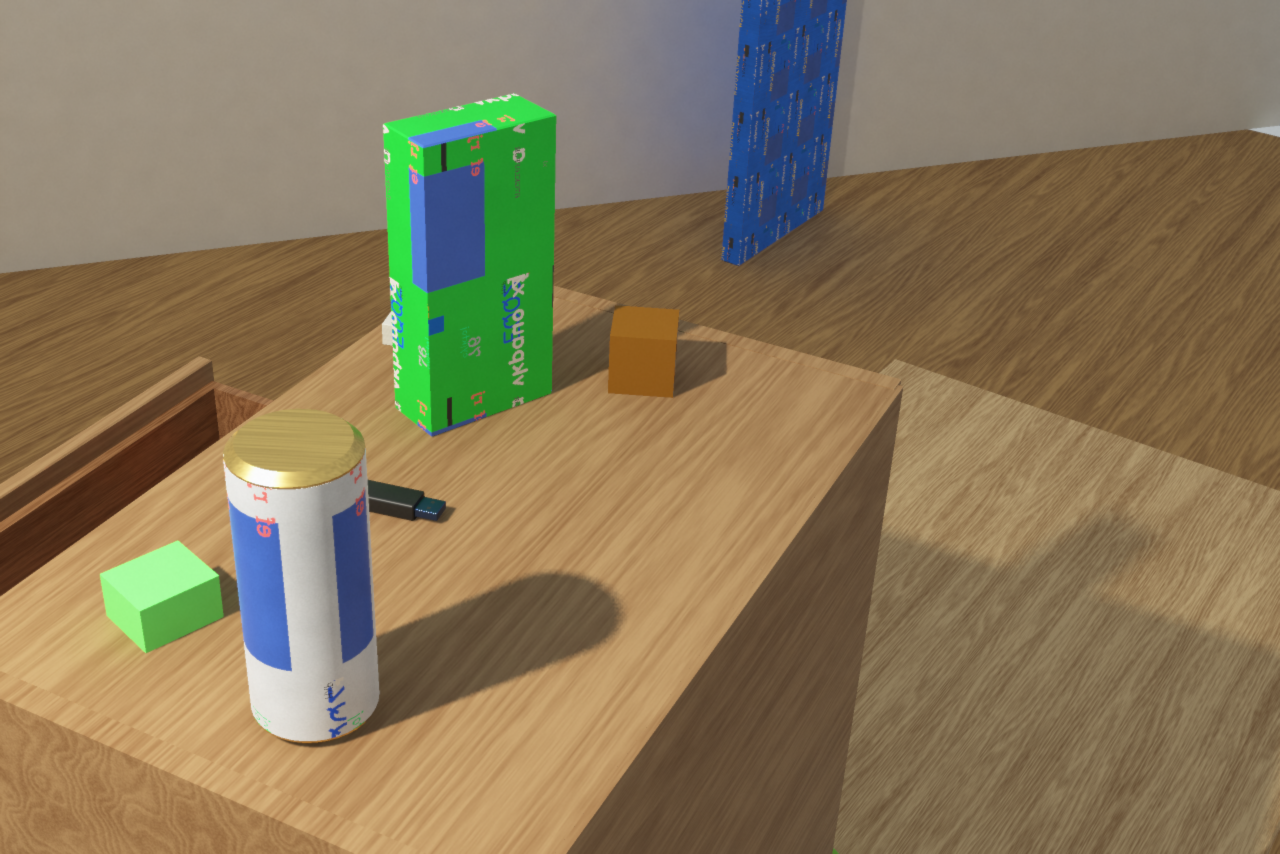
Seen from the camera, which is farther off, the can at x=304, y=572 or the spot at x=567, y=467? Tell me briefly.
The spot at x=567, y=467 is more distant.
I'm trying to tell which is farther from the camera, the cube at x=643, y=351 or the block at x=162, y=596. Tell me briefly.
The cube is more distant.
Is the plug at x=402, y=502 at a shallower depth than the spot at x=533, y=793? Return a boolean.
false
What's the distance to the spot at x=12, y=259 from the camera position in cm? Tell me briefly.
374.6 cm or so.
